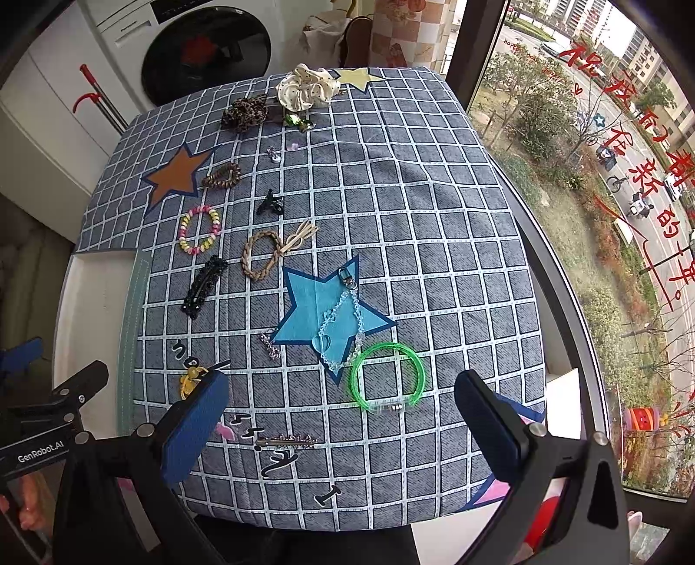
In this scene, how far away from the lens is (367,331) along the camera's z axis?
279 millimetres

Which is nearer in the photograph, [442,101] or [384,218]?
[384,218]

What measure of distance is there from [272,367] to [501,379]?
259mm

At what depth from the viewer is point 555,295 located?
653mm

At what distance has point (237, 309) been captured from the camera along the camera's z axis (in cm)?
28.7

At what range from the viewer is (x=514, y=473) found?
0.055 metres

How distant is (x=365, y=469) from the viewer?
24.0cm

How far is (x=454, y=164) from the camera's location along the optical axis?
335 millimetres

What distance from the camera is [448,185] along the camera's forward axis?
0.318 m

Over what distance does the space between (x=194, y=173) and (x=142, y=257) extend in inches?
6.17

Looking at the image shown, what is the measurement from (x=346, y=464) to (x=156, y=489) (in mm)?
243

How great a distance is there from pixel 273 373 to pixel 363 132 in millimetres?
358

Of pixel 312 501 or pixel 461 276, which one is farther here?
pixel 461 276

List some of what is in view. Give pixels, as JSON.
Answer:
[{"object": "green bangle", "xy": [387, 376]}, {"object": "clear bead chain", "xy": [343, 322]}]

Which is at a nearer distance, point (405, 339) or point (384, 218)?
point (405, 339)

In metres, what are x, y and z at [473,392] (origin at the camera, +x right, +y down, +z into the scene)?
(0.050, 0.036, 0.087)

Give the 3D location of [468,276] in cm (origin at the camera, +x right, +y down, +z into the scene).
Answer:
(15.2, -2.4, 29.1)

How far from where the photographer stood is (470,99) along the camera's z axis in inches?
26.78
